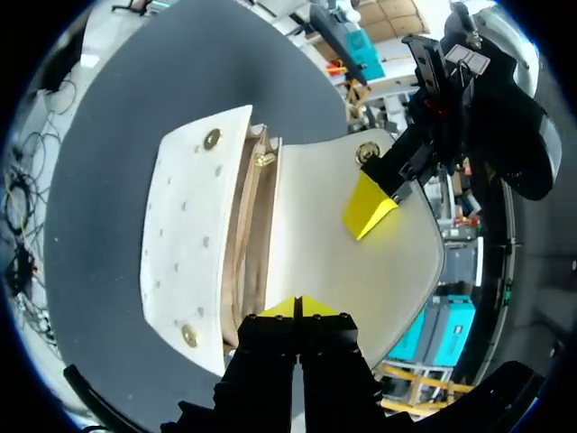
<question>How far is point <343, 317> away from point <322, 97> (centimeters)? Tell me briefly.</question>
<answer>Roughly 61.7 centimeters.</answer>
<question>How far is point <433, 338> away from point <306, 81> (centimeters)? Tell me briefly.</question>
<answer>Roughly 120.0 centimeters.</answer>
<question>How far is point <364, 238> away from point <344, 109> (centimeters)? Tell me briefly.</question>
<answer>Roughly 72.7 centimeters.</answer>
<question>depth of point <340, 82>
Answer in centimeters. Tell me briefly.</question>
<answer>111.4 centimeters from the camera.</answer>
<question>hey which is further back, point <433, 338> or point <322, 97>
Tell me briefly.</question>
<answer>That would be point <433, 338>.</answer>
<question>Which one is farther, camera-wise: point <344, 109> or point <343, 317>? Tell me briefly.</question>
<answer>The more distant is point <344, 109>.</answer>
<question>camera to point <306, 81> distance pls
Answer in centimeters. Tell me briefly.</question>
<answer>I'd say 43.7 centimeters.</answer>
